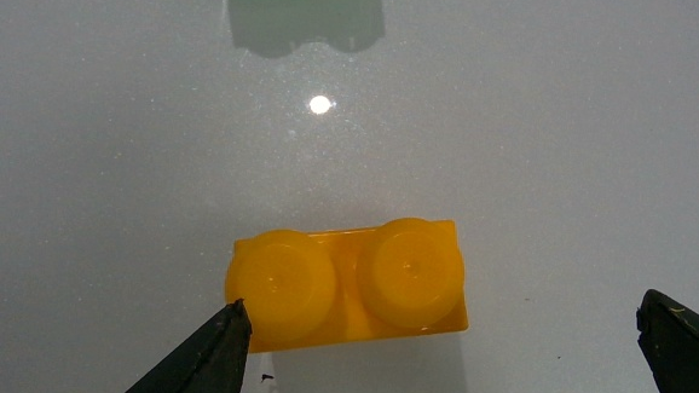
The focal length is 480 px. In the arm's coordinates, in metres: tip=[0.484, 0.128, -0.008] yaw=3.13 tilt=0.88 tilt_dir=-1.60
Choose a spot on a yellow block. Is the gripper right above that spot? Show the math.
Yellow block: pixel (348, 284)
Where the gripper would land: (421, 304)
Offset right in the image ≈ -0.018 m
Offset up in the image ≈ 0.005 m
Image right, in the arm's axes = (cos(yaw), sin(yaw)) = (cos(3.13), sin(3.13)) = (-1.000, 0.012)
Image up, in the arm's axes = (-sin(yaw), cos(yaw)) = (-0.012, -1.000)
Move = offset right * image right + offset up * image up = -0.018 * (-1.000, 0.012) + 0.005 * (-0.012, -1.000) = (0.018, -0.005) m
Goal = tip + move = (0.484, 0.128) + (0.018, -0.005) = (0.502, 0.123) m
Length of the move = sqrt(0.018^2 + (-0.005)^2) = 0.019 m
Lined up (within 0.02 m)? 0.019 < 0.02, so yes
